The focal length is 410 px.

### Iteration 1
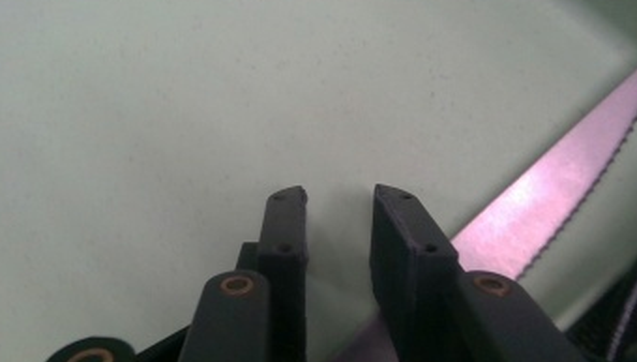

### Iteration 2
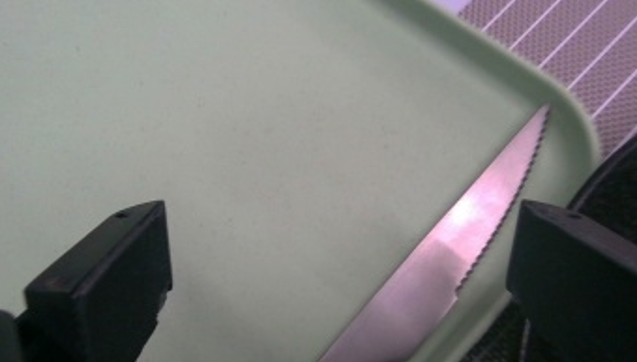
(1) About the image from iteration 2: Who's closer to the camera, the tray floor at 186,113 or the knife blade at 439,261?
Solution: knife blade
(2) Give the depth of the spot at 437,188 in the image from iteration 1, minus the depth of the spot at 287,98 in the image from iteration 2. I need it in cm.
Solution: -4.9
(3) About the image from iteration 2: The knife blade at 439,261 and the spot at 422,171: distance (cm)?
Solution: 3.3
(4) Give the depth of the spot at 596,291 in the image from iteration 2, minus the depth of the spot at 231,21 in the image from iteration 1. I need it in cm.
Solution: -5.6
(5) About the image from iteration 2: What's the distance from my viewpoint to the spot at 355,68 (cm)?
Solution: 16.3
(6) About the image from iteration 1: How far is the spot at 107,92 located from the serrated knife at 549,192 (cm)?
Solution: 13.3
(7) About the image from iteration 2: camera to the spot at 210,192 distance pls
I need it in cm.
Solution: 15.5
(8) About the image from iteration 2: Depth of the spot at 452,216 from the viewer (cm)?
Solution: 14.0
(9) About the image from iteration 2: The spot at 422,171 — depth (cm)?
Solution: 14.8
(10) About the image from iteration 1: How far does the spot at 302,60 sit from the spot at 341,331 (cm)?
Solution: 7.9
